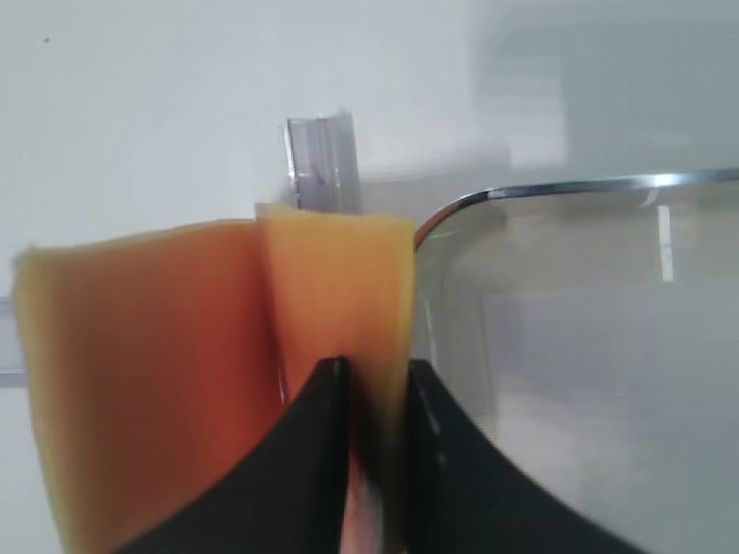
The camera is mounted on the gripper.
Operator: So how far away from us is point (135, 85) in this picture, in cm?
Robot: approximately 18.1 centimeters
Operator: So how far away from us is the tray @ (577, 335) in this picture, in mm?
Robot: approximately 168 millimeters
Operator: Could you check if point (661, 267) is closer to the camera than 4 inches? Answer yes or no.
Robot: no
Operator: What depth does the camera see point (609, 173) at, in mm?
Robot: approximately 154 millimeters
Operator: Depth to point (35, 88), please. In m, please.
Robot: approximately 0.189 meters
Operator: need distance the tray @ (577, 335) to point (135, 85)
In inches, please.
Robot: approximately 6.2 inches
